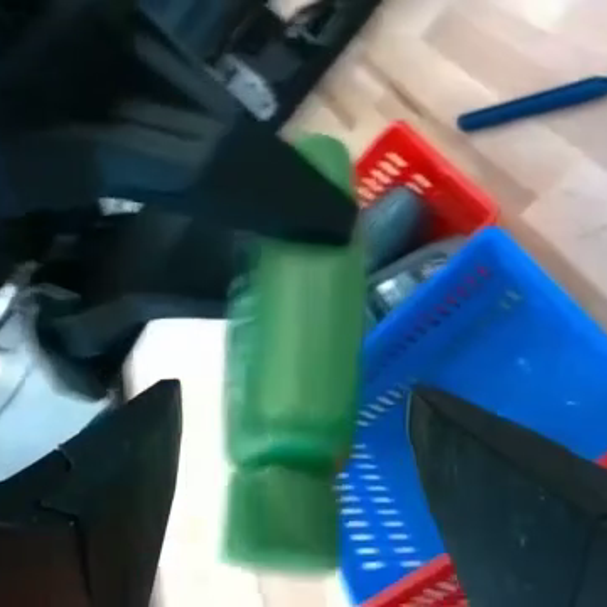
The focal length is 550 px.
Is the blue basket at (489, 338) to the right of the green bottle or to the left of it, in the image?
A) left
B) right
B
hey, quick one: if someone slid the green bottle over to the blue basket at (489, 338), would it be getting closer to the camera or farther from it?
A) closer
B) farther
B
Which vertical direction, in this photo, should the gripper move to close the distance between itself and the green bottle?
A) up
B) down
A
